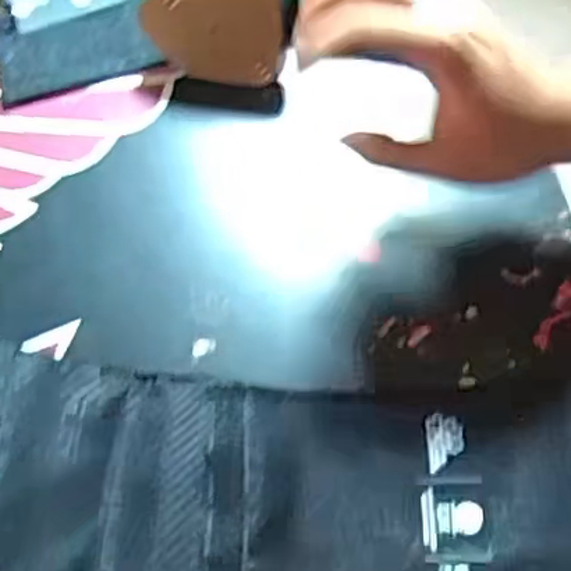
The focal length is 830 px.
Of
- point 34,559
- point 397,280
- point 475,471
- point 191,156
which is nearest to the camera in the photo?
point 34,559

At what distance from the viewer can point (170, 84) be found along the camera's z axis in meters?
0.552

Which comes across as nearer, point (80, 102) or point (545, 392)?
point (545, 392)

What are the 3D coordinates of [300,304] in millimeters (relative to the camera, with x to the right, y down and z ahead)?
(8, 10, 474)

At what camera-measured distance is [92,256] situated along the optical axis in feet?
1.688

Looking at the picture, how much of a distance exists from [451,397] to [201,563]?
6.05 inches

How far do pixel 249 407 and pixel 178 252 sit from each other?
0.397 feet

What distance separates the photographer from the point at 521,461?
43.2 cm

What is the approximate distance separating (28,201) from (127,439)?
0.588ft

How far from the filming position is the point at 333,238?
0.493 meters

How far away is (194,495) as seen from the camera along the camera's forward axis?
41.7 cm

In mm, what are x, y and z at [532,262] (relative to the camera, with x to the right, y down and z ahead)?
(143, -14, 478)

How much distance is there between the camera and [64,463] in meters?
0.418

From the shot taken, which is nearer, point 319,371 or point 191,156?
point 319,371

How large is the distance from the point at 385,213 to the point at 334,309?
0.067 m

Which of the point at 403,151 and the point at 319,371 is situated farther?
the point at 319,371

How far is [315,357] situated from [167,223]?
0.447ft

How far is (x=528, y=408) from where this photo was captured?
44.1cm

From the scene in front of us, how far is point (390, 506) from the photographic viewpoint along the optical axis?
1.399 feet

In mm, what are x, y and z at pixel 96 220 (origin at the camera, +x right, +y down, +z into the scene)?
(-119, -42, 524)

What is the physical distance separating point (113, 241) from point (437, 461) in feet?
0.776

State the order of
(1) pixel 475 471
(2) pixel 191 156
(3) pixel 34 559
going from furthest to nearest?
(2) pixel 191 156 > (1) pixel 475 471 > (3) pixel 34 559

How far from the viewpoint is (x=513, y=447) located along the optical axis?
435 mm
